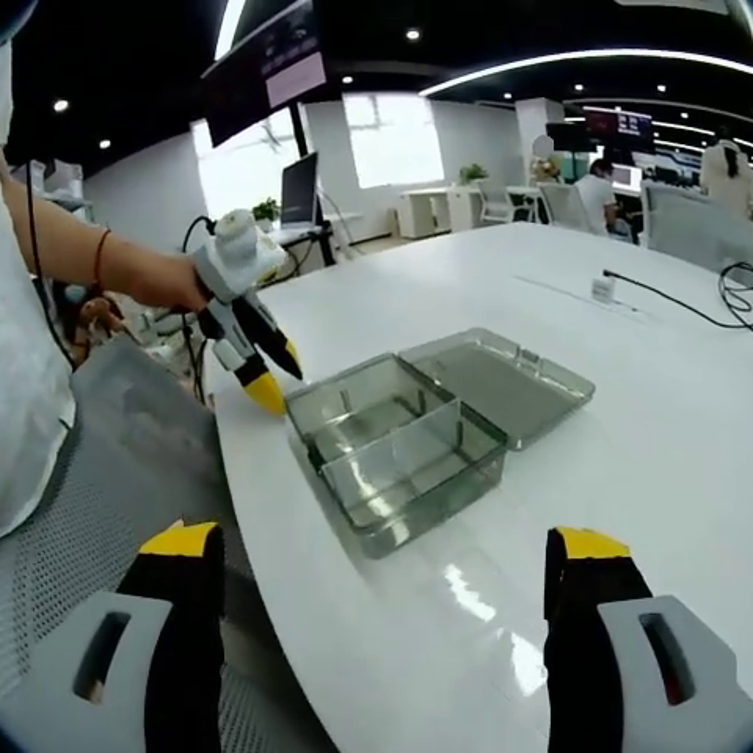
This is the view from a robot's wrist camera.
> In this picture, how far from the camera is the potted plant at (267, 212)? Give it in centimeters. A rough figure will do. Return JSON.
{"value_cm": 294}
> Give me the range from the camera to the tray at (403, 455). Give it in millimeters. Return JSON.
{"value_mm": 241}
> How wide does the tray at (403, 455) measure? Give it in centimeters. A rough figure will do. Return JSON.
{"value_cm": 11}
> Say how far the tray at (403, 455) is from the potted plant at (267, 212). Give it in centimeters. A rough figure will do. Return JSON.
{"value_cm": 348}
